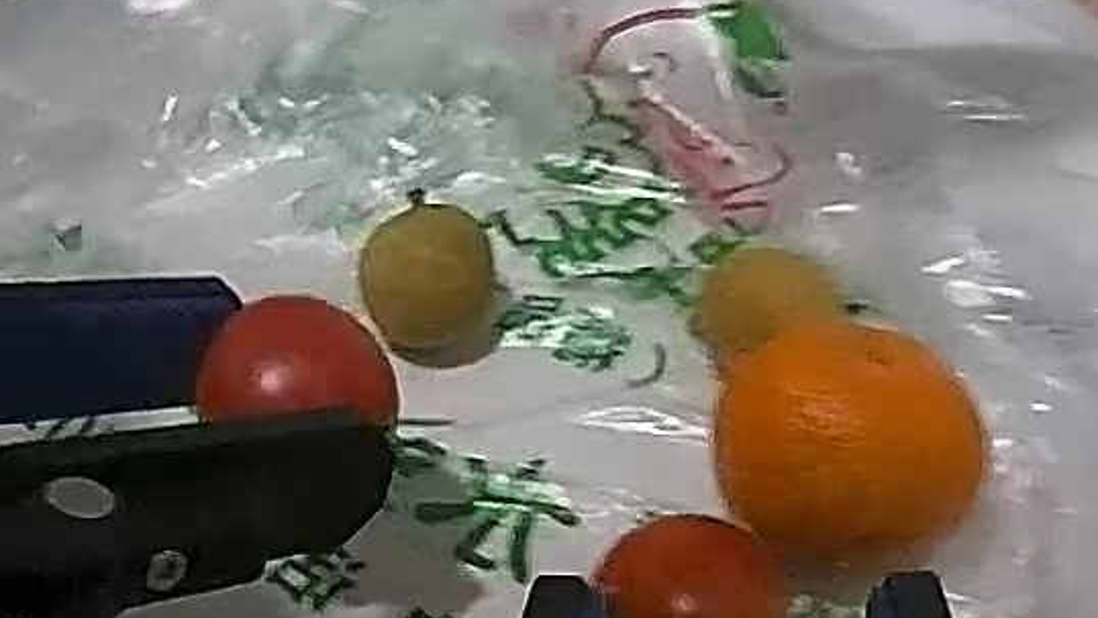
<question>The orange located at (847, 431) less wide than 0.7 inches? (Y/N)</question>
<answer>N</answer>
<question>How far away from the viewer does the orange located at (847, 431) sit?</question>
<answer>approximately 7 inches</answer>
